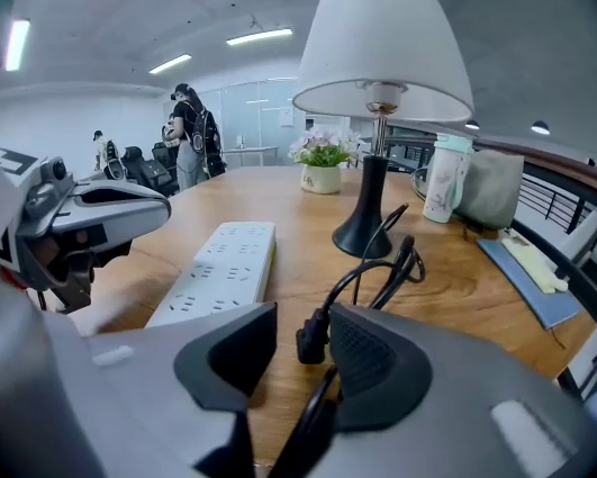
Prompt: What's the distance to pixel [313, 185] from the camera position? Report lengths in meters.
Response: 0.470 m

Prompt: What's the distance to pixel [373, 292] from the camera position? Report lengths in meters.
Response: 0.181 m

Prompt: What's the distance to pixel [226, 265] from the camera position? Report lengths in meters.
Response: 0.181 m

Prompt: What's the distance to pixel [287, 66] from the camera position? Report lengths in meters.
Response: 2.686 m

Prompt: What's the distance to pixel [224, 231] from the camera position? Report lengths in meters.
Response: 0.247 m

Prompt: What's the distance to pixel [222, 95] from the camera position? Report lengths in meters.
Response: 3.093 m

